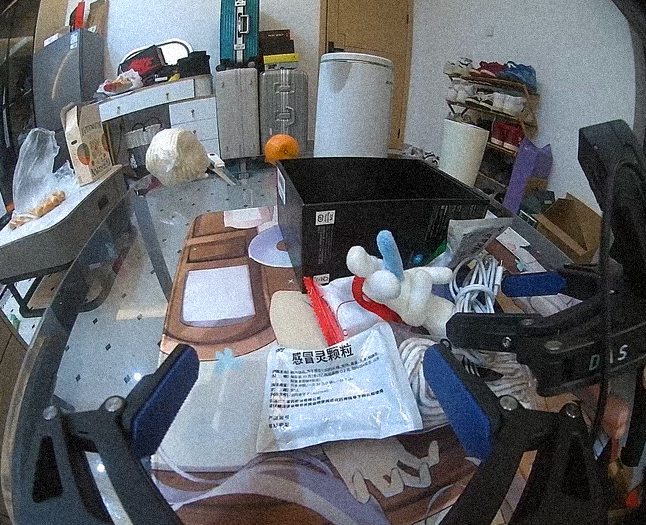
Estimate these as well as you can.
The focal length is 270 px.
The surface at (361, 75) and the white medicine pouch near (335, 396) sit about 0.442 m from each other.
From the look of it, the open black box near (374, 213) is 0.181 m from the camera.
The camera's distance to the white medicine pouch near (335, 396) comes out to 0.123 m.
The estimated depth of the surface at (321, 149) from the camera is 0.464 m.
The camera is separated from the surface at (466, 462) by 0.101 m.
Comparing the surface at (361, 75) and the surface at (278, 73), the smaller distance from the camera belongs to the surface at (361, 75).
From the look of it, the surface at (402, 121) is 2.422 m from the camera.
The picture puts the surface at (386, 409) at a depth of 0.112 m.
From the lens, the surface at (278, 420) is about 0.117 m away.
